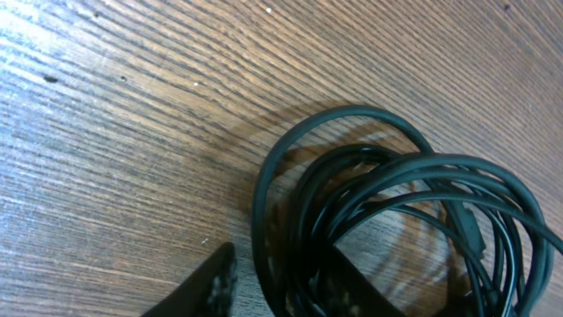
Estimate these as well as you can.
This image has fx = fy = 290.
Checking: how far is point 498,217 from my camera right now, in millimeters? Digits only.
128

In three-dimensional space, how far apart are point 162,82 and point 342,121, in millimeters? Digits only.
63

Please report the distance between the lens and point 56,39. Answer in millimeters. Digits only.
74

